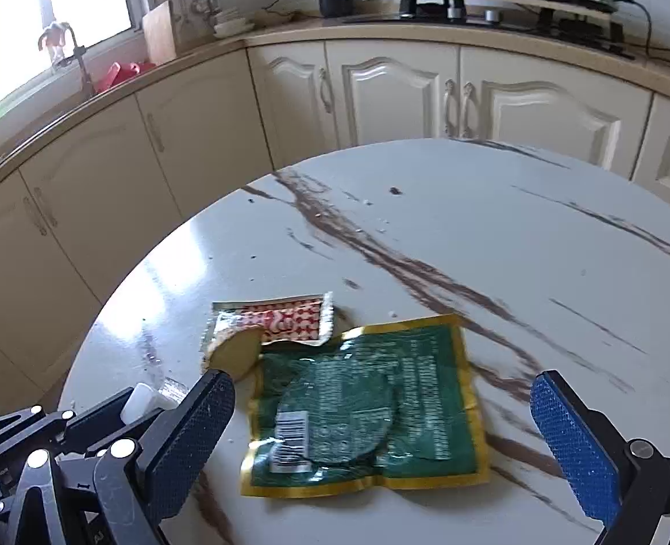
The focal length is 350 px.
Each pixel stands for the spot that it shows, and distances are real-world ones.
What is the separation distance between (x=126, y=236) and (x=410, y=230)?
116.9 cm

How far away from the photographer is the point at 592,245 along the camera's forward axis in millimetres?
225

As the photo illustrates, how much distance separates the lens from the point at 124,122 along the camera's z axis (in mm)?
923

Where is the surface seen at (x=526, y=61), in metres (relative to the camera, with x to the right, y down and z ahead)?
(0.367, -0.424, 0.540)

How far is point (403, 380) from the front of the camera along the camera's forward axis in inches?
6.90

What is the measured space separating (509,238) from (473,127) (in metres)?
0.609

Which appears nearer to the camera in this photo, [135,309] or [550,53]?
[135,309]

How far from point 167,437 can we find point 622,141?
783 mm

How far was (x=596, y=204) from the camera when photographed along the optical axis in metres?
0.258

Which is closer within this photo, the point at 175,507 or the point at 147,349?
the point at 175,507

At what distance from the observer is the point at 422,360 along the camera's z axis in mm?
181

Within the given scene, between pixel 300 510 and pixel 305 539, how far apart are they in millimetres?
15

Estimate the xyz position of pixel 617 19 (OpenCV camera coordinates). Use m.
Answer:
(0.831, -0.791, 0.610)

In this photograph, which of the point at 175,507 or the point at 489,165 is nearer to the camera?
the point at 175,507

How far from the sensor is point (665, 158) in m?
0.434

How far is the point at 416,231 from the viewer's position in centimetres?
26.8

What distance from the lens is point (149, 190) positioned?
1109 millimetres
